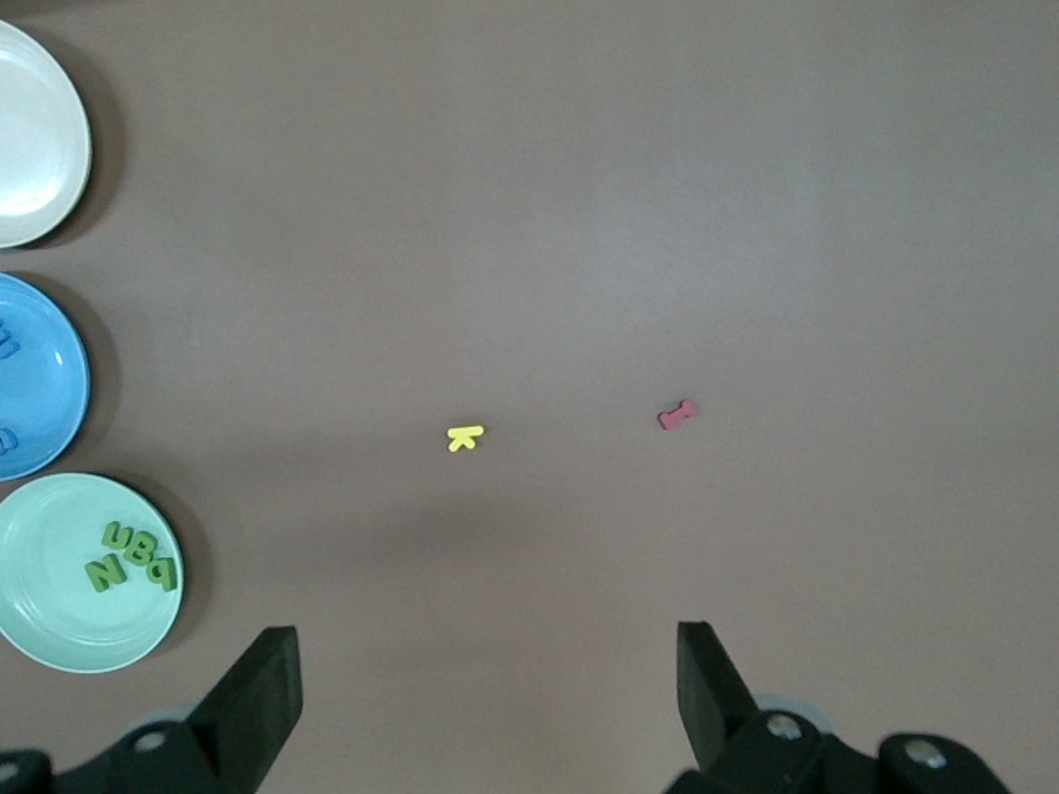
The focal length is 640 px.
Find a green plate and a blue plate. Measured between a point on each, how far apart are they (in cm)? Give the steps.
Green plate: at (71, 616), depth ~ 63.2 cm
Blue plate: at (42, 351), depth ~ 60.4 cm
Gap across the image ~ 26.2 cm
Depth gap = 63.2 - 60.4 = 2.8 cm
Straight-line distance = sqrt(gap across the image**2 + depth gap**2) = sqrt(26.2**2 + 2.8**2) = 26.3 cm
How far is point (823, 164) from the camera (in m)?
0.570
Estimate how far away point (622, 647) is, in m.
0.625
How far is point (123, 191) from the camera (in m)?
0.592
